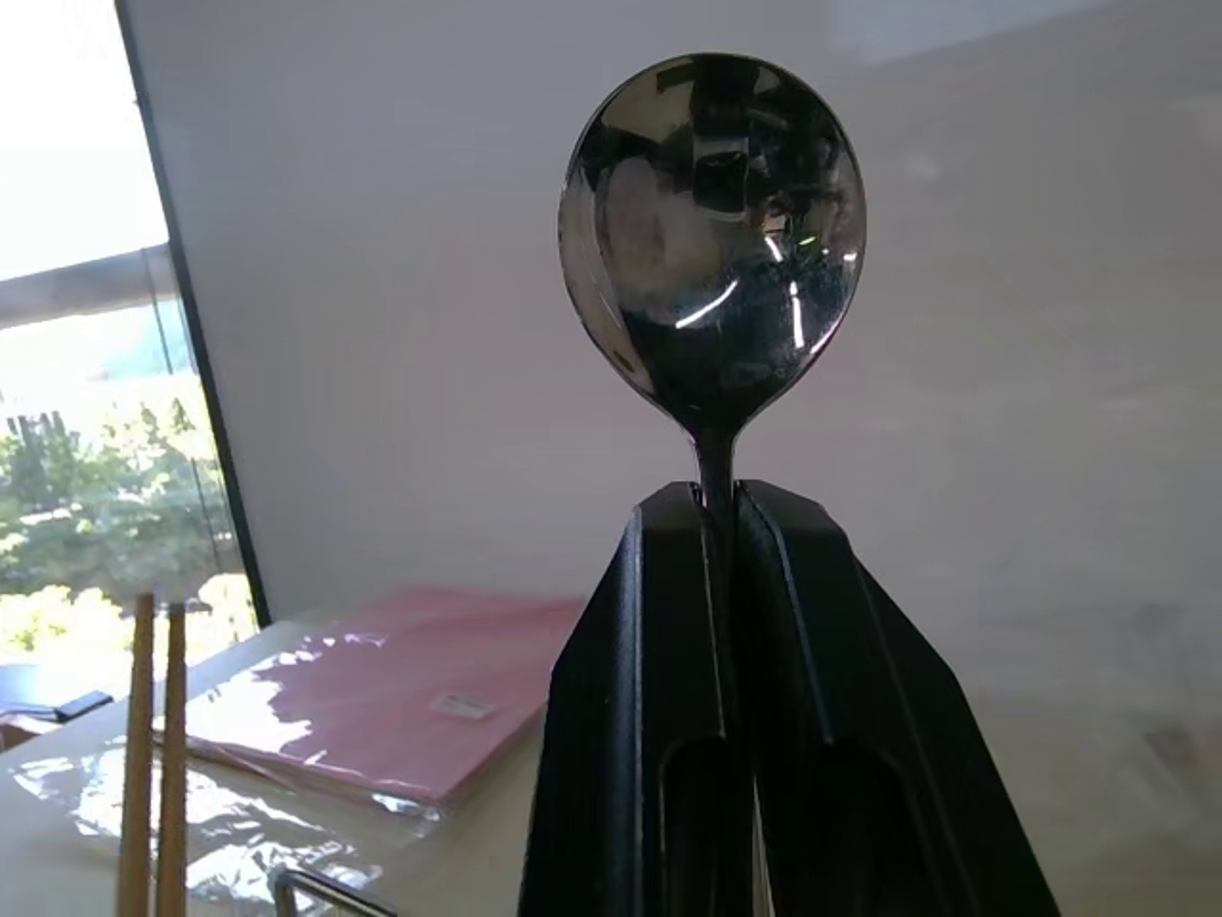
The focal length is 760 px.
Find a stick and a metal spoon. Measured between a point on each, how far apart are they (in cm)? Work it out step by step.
Stick: at (134, 845), depth ≈ 19.0 cm
Metal spoon: at (715, 199), depth ≈ 10.5 cm
Offset in the image plane ≈ 19.2 cm
Depth offset = 19.0 - 10.5 = 8.5 cm
Distance = √(offset in the image plane² + depth offset²) = √(19.2² + 8.5²) = 21.0 cm
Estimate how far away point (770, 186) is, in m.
0.10
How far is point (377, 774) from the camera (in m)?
0.47
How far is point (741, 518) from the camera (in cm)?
9.2
